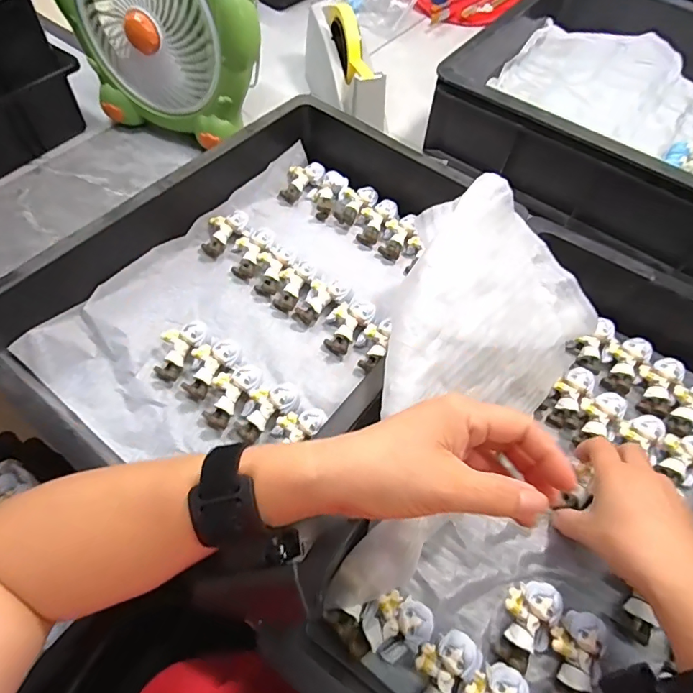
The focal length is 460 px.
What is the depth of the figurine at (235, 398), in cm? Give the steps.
Endpoints: (255, 367), (209, 426)
Actual span ~ 7.1 cm
Span in pixels = sqrt((255 - 209)**2 + (426 - 367)**2) = 75 px
Distance from the camera = focal length * actual span / span in pixels = 460 * 7.1 / 75 = 43.5 cm
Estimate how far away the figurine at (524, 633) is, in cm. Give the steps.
Endpoints: (545, 582), (516, 669)
Actual span ~ 7.0 cm
Span in pixels = sqrt((545 - 516)**2 + (669 - 582)**2) = 92 px
Distance from the camera = focal length * actual span / span in pixels = 460 * 7.0 / 92 = 35.0 cm
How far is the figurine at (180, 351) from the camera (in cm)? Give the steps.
Endpoints: (199, 321), (161, 379)
Actual span ~ 6.7 cm
Span in pixels = sqrt((199 - 161)**2 + (379 - 321)**2) = 69 px
Distance from the camera = focal length * actual span / span in pixels = 460 * 6.7 / 69 = 44.7 cm
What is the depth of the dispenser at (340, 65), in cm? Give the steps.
Endpoints: (312, 5), (382, 131)
Actual span ~ 20.6 cm
Span in pixels = sqrt((382 - 312)**2 + (131 - 5)**2) = 144 px
Distance from the camera = focal length * actual span / span in pixels = 460 * 20.6 / 144 = 65.8 cm
